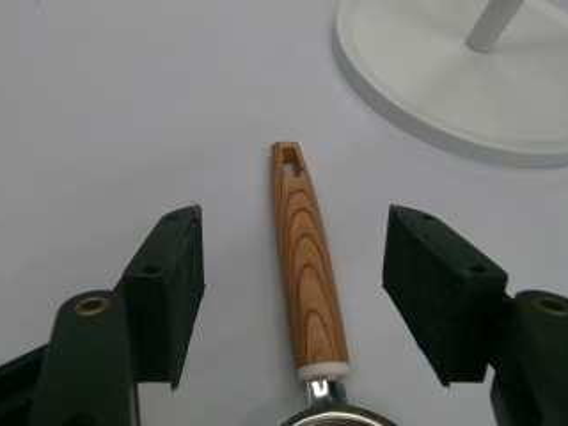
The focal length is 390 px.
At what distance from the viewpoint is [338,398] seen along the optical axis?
5.57 inches

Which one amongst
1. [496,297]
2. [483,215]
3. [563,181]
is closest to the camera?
[496,297]

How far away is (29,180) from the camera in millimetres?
188

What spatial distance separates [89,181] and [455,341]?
0.596 feet

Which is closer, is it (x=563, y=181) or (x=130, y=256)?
(x=130, y=256)

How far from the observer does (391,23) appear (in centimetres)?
29.6

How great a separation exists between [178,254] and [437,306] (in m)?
0.055

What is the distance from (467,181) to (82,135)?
0.220 m

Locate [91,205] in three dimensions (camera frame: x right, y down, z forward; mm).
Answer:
(-96, -4, 185)

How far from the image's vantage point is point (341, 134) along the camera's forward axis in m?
0.235

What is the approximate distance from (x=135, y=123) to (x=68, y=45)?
9.0 centimetres

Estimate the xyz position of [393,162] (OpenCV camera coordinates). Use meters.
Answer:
(0.063, -0.029, 0.229)

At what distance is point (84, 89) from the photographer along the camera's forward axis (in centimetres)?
22.7

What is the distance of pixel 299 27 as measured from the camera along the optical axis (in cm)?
29.0

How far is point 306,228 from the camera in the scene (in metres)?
0.176

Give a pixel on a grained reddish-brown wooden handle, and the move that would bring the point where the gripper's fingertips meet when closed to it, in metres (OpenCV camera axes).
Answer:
[309,270], offset (0.010, 0.017, 0.049)

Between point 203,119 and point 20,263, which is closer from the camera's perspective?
point 20,263

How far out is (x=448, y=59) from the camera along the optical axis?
0.282m
